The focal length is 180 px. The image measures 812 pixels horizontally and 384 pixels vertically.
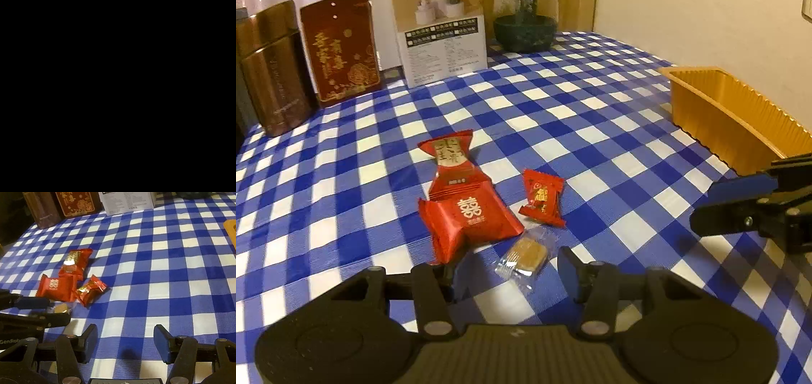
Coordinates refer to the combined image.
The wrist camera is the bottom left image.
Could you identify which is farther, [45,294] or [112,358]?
[45,294]

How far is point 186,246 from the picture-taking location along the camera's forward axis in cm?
29.2

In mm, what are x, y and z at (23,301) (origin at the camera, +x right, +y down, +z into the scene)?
(-132, 20, 234)

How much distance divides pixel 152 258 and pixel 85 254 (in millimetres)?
119

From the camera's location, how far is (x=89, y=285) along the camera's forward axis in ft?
0.880

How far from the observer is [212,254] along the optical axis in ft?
0.857

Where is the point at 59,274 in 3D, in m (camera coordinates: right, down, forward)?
(-0.105, -0.024, 0.315)

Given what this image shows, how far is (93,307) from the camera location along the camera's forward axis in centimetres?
25.4

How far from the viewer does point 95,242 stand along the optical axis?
0.386m

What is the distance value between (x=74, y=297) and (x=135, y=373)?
150 millimetres

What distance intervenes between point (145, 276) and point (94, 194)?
362 mm

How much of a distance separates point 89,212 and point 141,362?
0.463 metres

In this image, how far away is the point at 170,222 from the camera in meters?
0.363

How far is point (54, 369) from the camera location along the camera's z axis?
0.191 meters

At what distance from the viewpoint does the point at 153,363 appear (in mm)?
173

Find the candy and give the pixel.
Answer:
[61,308]

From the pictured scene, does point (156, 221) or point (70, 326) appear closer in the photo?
point (70, 326)

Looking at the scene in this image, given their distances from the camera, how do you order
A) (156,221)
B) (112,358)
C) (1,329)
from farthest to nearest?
(156,221)
(112,358)
(1,329)
